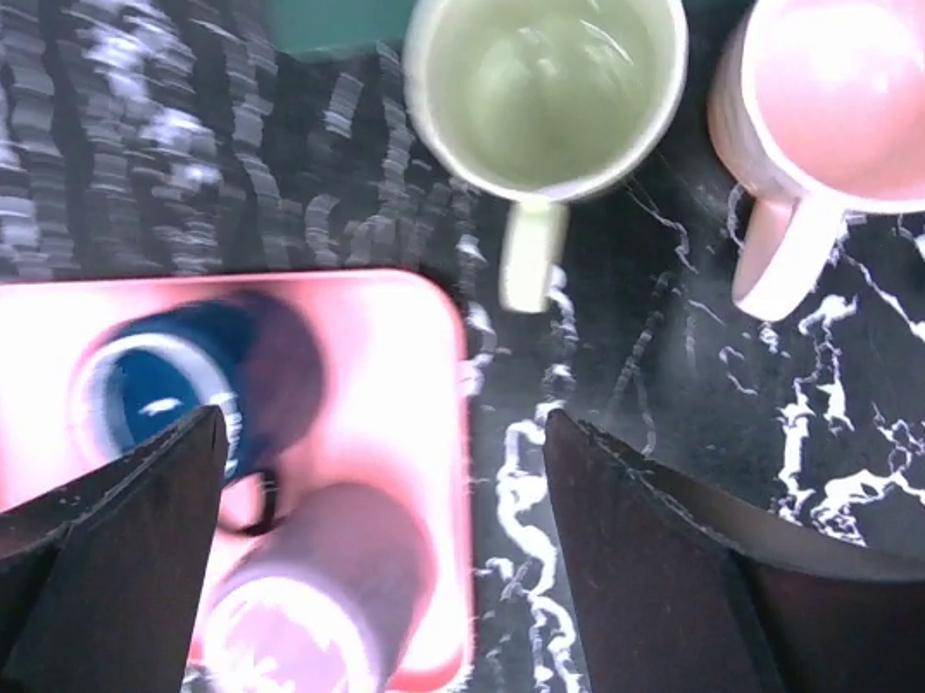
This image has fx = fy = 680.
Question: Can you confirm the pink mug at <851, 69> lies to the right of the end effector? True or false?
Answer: true

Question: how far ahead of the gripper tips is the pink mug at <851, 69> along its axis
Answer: ~168 mm

